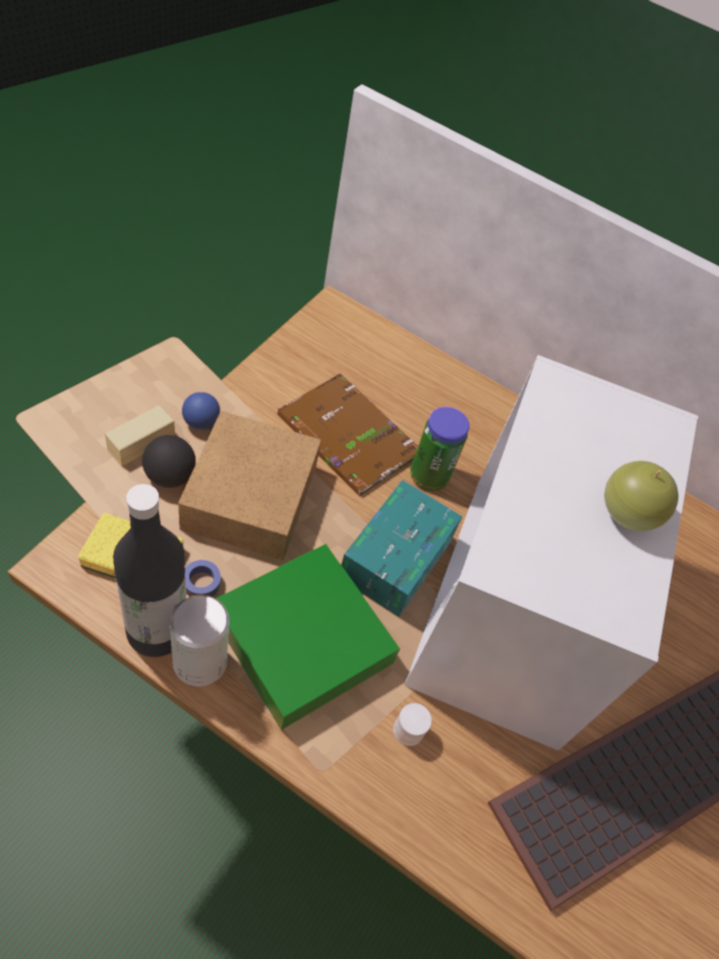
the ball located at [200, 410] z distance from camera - 1.199 meters
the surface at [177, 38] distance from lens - 3.546 meters
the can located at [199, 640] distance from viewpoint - 0.924 meters
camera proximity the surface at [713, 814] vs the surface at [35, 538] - The surface at [713, 814]
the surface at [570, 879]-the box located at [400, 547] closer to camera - The surface at [570, 879]
